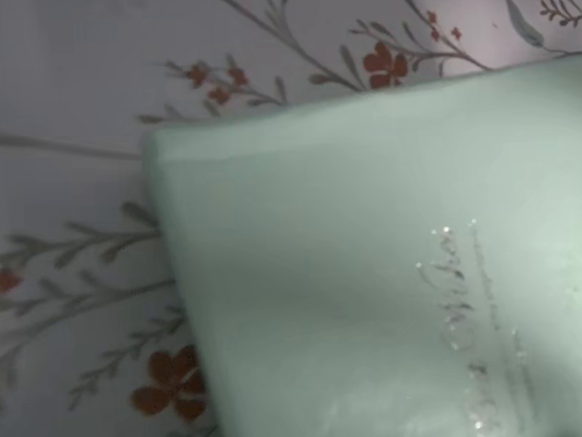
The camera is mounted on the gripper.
Q1. Please report the distance between the lens and the spot at column 475, row 56. Report lengths in cm.
A1. 15.6 centimetres

Q2. Which one is closer up, the spot at column 109, row 323 or the spot at column 288, row 50?
A2. the spot at column 109, row 323

Q3. Find the distance between the spot at column 404, row 276 and the camera. Report lengths in cm.
A3. 7.9 centimetres

Q4. Taking depth into account, what's the distance between the spot at column 288, row 50 and the spot at column 109, row 133 (cm)?
A4. 4.4 centimetres

Q5. please estimate depth for the spot at column 109, row 133
Report lengths in cm.
A5. 10.7 centimetres

Q6. What's the camera depth reading for the spot at column 183, row 75 (cm)?
A6. 11.5 centimetres

Q7. What's the distance between the spot at column 404, row 276 and the spot at column 352, row 25 (cm)?
A7. 8.1 centimetres

Q8. How far off is the spot at column 352, row 25 from whoever took this picture (cm)?
A8. 13.5 centimetres

